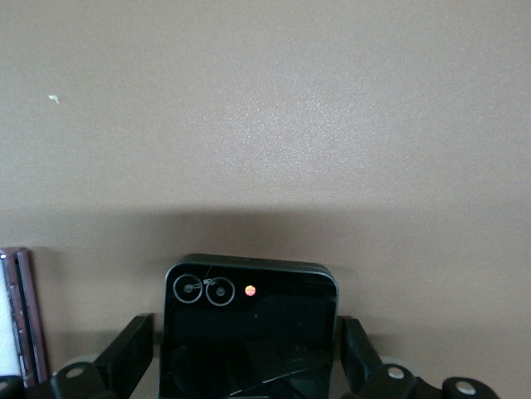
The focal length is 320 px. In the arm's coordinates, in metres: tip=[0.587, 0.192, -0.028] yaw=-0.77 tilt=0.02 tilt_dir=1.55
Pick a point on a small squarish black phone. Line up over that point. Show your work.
Small squarish black phone: pixel (253, 312)
Going straight down, the gripper lands at: (247, 324)
Error right in the picture ≈ 0.005 m
Error up in the picture ≈ 0.020 m
Picture right, in the arm's axes = (cos(yaw), sin(yaw)) = (cos(-0.77), sin(-0.77)) = (0.718, -0.696)
Picture up, in the arm's axes = (-sin(yaw), cos(yaw)) = (0.696, 0.718)
Move = error right × picture right + error up × picture up = 0.005 × (0.718, -0.696) + 0.020 × (0.696, 0.718) = (0.018, 0.011) m
Target = tip + move = (0.587, 0.192) + (0.018, 0.011) = (0.605, 0.203) m
Distance to move = √(0.018² + 0.011²) = 0.021 m
Lined up before moving (within 0.02 m)? 0.021 ≥ 0.02, so no
